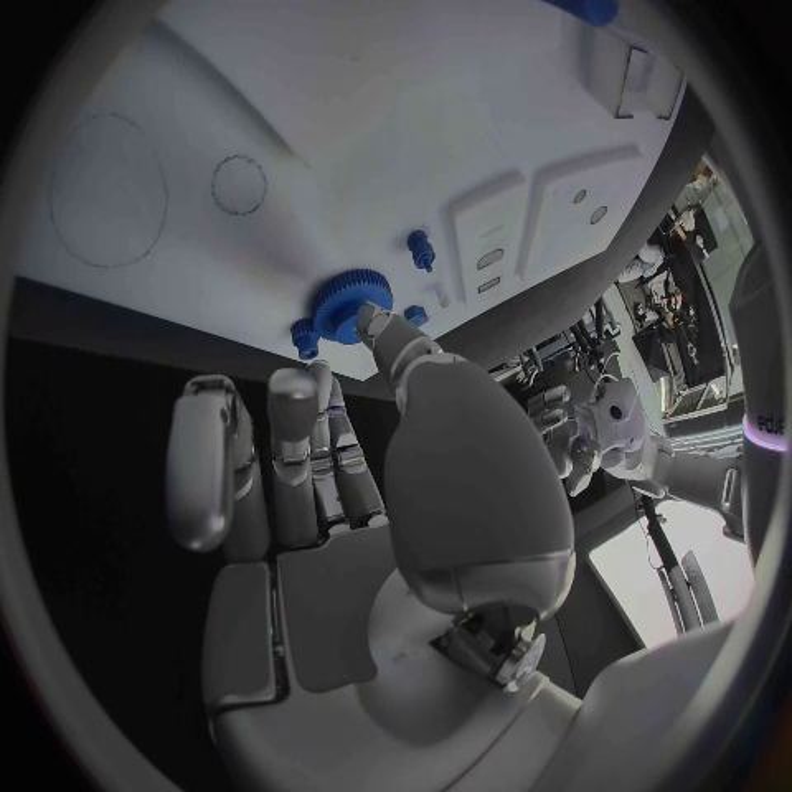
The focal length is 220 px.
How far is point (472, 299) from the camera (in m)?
0.205
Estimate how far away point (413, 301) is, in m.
0.186
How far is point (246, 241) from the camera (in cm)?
8.2
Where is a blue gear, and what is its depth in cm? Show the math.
Location: (337, 306)
Endpoints: (320, 333), (379, 275)
Size in pixels = sqrt((379 - 320)**2 + (333 - 275)**2) = 83 px
Real size ~ 5.3 cm
Distance from the camera = focal length * real size / size in pixels = 220 * 5.3 / 83 = 14.0 cm
